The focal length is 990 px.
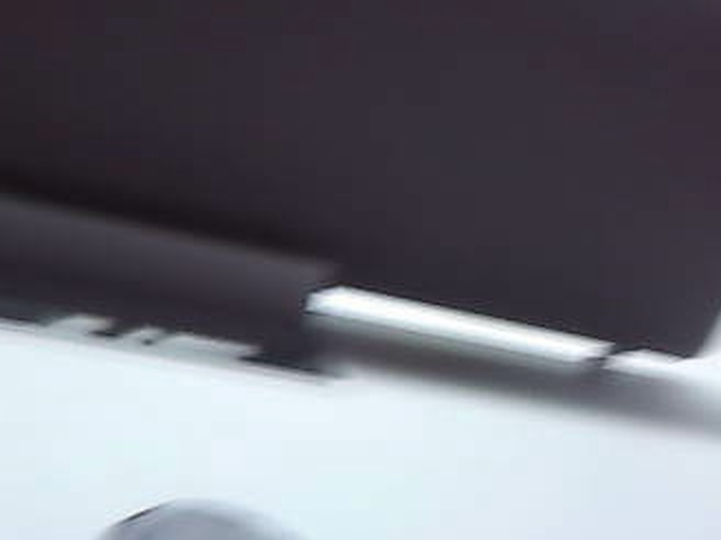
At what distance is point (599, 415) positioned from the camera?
85.3cm

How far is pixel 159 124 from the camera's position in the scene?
74.6 cm

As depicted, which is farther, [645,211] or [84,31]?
[645,211]

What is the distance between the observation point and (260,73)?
750 millimetres

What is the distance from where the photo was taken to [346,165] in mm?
801

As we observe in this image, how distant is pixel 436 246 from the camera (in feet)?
2.811

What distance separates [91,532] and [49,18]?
0.386 meters

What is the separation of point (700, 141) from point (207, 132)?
424 mm

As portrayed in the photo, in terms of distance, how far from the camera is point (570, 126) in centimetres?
84.1

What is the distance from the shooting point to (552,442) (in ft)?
2.531

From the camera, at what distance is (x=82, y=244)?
73.1cm

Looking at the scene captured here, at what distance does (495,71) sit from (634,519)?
13.75 inches

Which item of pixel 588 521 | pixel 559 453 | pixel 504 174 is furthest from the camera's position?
pixel 504 174

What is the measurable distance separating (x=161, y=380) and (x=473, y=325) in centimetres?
38.0

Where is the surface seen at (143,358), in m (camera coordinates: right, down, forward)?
(-0.147, 0.061, 0.670)

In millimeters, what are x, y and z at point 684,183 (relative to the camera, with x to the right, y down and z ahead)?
(279, -76, 898)

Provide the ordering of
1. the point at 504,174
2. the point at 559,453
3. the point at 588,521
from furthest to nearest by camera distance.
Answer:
the point at 504,174 > the point at 559,453 > the point at 588,521

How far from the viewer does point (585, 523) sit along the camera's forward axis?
0.665 metres

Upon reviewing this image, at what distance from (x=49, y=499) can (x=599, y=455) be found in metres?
0.439

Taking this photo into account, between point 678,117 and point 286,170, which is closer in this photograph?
point 286,170

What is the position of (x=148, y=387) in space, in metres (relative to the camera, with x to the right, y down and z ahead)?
(-0.137, 0.076, 0.636)

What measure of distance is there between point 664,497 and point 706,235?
0.283 m

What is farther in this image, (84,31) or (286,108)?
(286,108)
